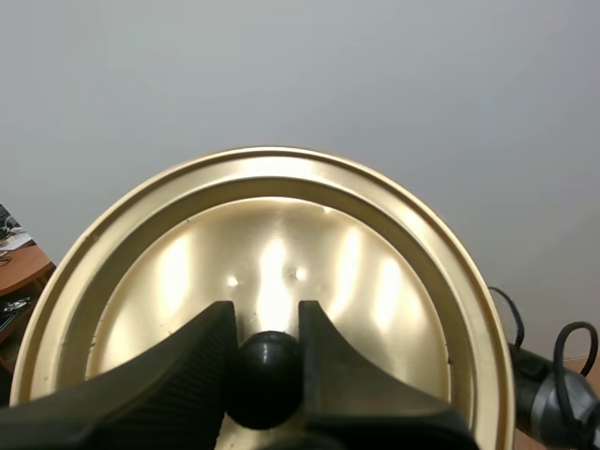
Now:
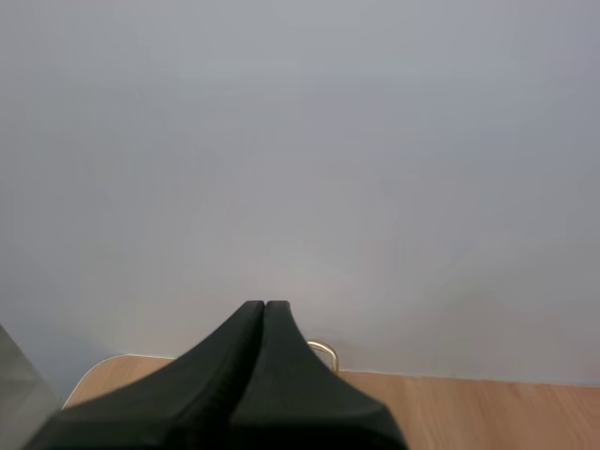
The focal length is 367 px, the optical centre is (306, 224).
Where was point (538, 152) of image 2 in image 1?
[485, 219]
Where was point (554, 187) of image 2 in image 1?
[505, 235]
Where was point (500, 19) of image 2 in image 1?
[432, 163]
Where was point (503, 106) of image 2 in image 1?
[453, 201]
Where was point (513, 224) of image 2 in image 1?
[489, 262]
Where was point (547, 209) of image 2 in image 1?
[507, 248]
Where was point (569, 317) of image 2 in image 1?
[559, 310]
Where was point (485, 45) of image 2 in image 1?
[429, 176]
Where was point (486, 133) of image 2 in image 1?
[448, 217]
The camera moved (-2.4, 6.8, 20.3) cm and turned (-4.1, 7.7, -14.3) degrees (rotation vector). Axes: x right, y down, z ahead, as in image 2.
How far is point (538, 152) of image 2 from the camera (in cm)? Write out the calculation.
In image 1: (485, 219)
Lens distortion: small
With the camera's turn undone = (485, 219) rotated by (4.1, -7.7, 14.3) degrees = (427, 230)
Shift in x = 427 - 538 = -111 px
Pixels from centre = 427 - 306 = 121 px
Depth = (focal length × move right - pixels from centre × move ahead) / shift = (367 × (-2.4) - 121 × 20.3) / (-111) = (-880.8 - 2456.3) / (-111) = -3337.1 / (-111) = 30.1 cm
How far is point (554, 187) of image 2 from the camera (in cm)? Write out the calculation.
In image 1: (505, 235)
Lens distortion: small
With the camera's turn undone = (505, 235) rotated by (4.1, -7.7, 14.3) degrees = (440, 249)
Shift in x = 440 - 554 = -114 px
Pixels from centre = 440 - 306 = 134 px
Depth = (focal length × move right - pixels from centre × move ahead) / shift = (367 × (-2.4) - 134 × 20.3) / (-114) = (-880.8 - 2720.2) / (-114) = -3601 / (-114) = 31.6 cm
